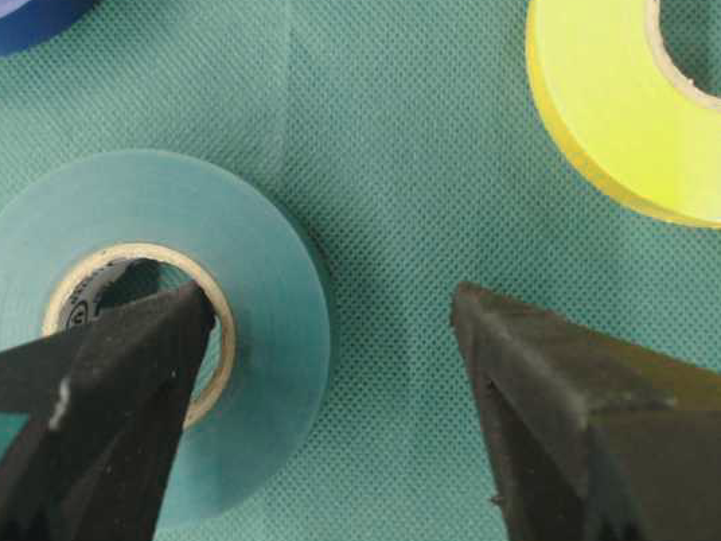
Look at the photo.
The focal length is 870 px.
| the teal roll near 281,327 range from camera | 160 millimetres |
| the spot at pixel 307,524 distance to camera | 178 millimetres |
| depth at the spot at pixel 517,132 | 175 millimetres |
| the spot at pixel 328,299 depth from viewpoint | 166 millimetres |
| camera depth of the spot at pixel 38,236 | 161 millimetres |
| spatial distance the spot at pixel 366,479 to the spot at pixel 328,299 | 39 millimetres |
| the spot at pixel 366,479 z distance from camera | 177 millimetres |
| depth reading for the spot at pixel 195,154 | 179 millimetres |
